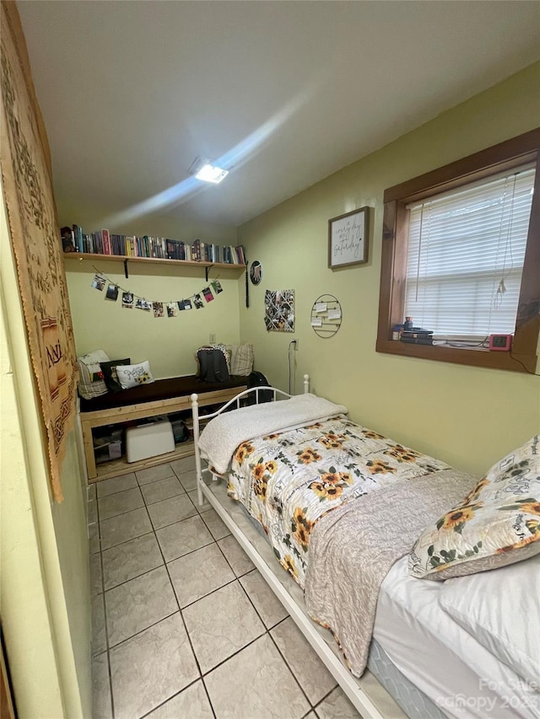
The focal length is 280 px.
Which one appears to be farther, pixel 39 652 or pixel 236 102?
pixel 236 102

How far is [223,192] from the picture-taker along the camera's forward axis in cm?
238

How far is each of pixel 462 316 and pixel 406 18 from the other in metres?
1.31

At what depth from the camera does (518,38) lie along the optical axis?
108 cm

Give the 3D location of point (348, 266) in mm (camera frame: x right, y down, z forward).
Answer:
(592, -697, 2096)

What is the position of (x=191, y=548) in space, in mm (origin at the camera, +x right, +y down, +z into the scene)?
(-493, 1193, 1762)

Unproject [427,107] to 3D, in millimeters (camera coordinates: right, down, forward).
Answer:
(816, -1308, 1447)

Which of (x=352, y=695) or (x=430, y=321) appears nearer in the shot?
(x=352, y=695)

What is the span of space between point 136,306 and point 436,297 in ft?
8.89

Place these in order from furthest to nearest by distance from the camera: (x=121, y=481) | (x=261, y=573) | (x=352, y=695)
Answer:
1. (x=121, y=481)
2. (x=261, y=573)
3. (x=352, y=695)

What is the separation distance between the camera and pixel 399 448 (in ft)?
5.61

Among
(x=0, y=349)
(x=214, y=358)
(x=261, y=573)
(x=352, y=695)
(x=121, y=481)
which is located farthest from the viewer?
(x=214, y=358)

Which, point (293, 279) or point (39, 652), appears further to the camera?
point (293, 279)

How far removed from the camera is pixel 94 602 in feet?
4.73

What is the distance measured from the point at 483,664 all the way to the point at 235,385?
2510mm

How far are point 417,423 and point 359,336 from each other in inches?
28.0

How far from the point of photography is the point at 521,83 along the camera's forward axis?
4.05ft

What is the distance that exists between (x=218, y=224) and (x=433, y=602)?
3.46 metres

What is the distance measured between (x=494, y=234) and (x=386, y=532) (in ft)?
5.03

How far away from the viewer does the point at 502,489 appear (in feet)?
2.93

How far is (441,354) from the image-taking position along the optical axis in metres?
1.60

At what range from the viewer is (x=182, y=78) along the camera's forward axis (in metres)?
1.25

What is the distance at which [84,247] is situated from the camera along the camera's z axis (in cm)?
248
